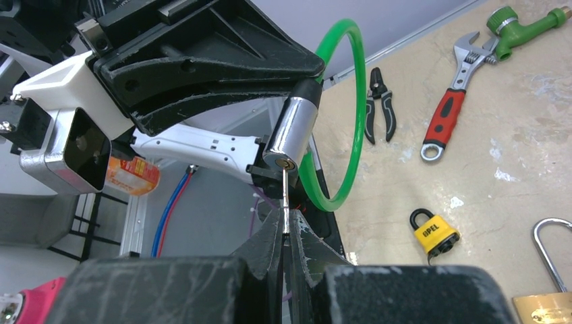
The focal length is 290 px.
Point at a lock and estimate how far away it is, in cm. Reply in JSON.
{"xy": [438, 236], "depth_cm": 38.0}
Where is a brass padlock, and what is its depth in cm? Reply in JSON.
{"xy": [545, 308], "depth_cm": 31.0}
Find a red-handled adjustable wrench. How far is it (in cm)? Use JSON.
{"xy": [473, 55], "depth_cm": 48.4}
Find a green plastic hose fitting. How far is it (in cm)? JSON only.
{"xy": [515, 34], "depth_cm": 45.3}
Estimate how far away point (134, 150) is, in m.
0.456
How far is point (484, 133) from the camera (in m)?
0.434
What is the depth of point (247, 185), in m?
0.630
